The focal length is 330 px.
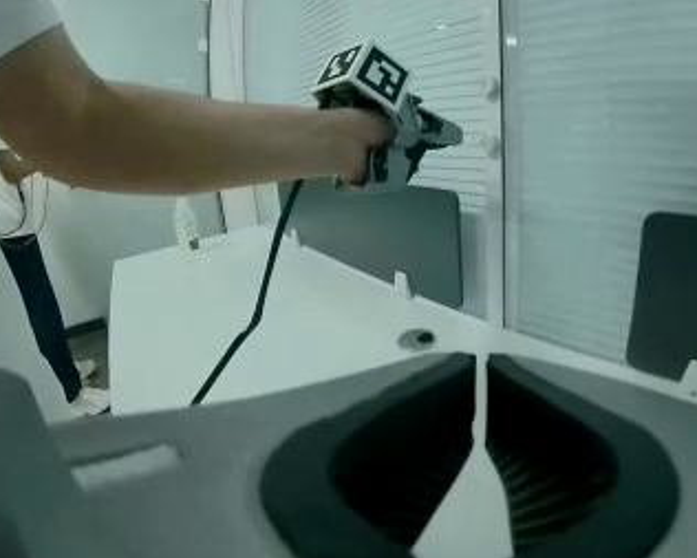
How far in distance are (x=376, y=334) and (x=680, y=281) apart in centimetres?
49.5

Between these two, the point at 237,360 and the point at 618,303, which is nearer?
the point at 618,303

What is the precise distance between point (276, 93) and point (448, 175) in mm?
816

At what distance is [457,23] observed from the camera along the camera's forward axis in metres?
0.436

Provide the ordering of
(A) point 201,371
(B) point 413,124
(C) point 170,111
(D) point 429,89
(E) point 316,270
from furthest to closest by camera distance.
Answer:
(E) point 316,270, (A) point 201,371, (D) point 429,89, (B) point 413,124, (C) point 170,111

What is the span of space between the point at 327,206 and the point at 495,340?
57.3cm

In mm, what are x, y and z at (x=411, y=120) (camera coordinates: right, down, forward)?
(60, -170, 331)

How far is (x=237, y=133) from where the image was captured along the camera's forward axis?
0.943 ft

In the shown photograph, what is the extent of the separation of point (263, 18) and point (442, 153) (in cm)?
102.7

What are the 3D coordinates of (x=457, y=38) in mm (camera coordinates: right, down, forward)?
(159, -403, 447)

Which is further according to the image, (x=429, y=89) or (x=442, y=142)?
(x=429, y=89)

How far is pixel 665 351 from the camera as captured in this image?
12.39 inches

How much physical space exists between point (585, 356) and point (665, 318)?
148 millimetres

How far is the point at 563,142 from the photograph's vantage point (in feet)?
1.200

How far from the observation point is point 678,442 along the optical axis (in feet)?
0.815

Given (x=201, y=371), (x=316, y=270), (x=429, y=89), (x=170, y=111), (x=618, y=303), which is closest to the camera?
(x=170, y=111)

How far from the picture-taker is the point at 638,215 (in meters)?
0.312

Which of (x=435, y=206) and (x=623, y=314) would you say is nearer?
(x=623, y=314)

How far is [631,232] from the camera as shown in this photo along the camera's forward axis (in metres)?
0.327

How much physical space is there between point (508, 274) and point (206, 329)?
0.604 metres

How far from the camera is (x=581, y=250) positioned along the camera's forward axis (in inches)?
15.77

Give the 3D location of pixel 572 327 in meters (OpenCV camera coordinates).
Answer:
(0.338, 0.095, 0.454)

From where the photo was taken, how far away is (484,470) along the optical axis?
0.337m
